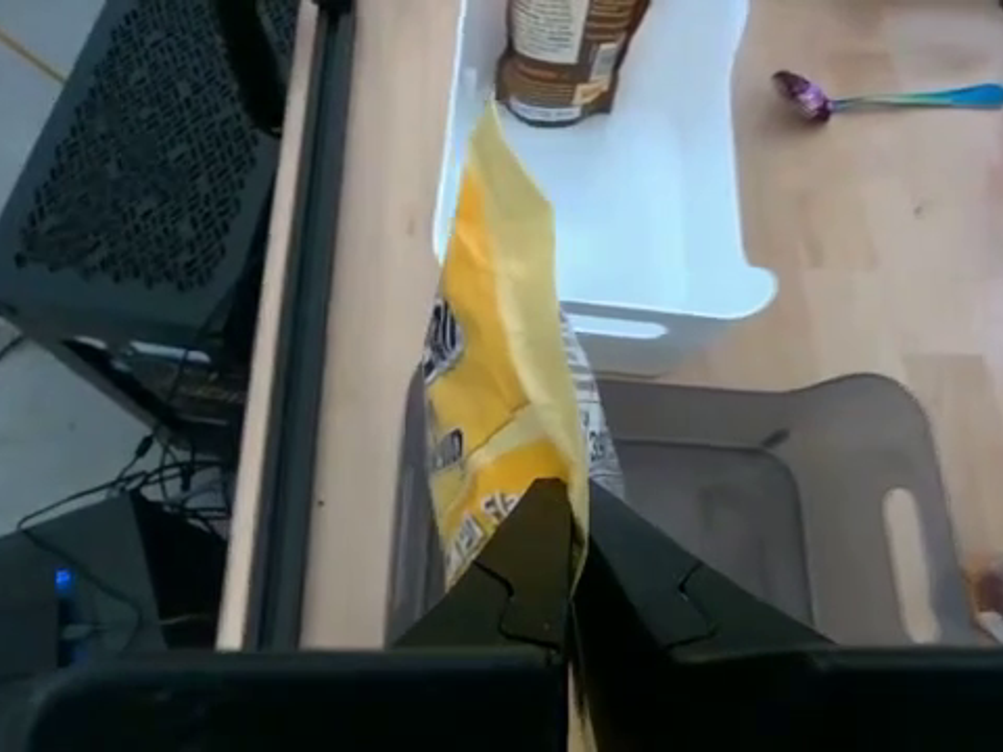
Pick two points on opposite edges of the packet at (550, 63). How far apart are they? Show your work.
Physical size ≈ 6.3 cm
Edge pixels: (500, 63), (621, 63)
Apparent size = 621 - 500 = 121 px
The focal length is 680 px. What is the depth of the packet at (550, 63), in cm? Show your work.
Distance from the camera = focal length · physical size / apparent size = 680 · 6.3 / 121 = 35.4 cm
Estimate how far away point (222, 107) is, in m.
0.704
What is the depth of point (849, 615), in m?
0.304
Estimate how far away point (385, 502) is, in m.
0.302
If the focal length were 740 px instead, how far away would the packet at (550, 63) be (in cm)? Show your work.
Distance from the camera = focal length · physical size / apparent size = 740 · 6.3 / 121 = 38.5 cm
